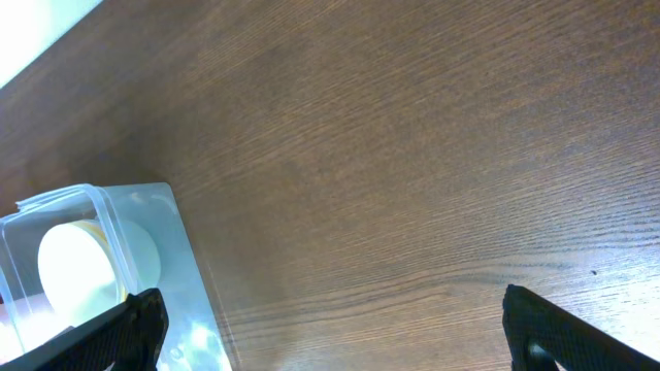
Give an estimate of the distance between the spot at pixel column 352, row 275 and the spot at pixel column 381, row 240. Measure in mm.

Roughly 47 mm.

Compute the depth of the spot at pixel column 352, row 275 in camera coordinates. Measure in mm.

It's about 325 mm away.

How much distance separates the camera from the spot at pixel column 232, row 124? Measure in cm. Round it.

Around 34 cm.

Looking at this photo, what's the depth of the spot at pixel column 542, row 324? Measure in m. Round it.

That's 0.07 m.

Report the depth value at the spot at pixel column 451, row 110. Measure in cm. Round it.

I'd say 28 cm.

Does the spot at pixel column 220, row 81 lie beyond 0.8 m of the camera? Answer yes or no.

no

